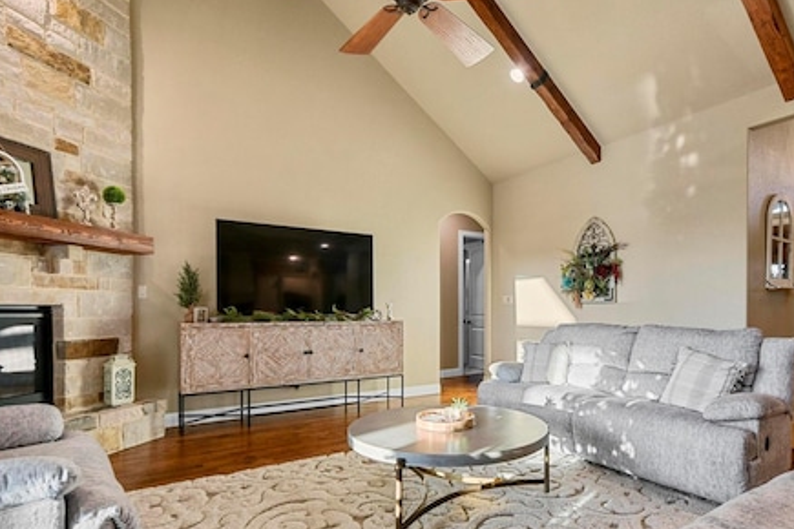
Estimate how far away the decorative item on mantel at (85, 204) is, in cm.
362.1
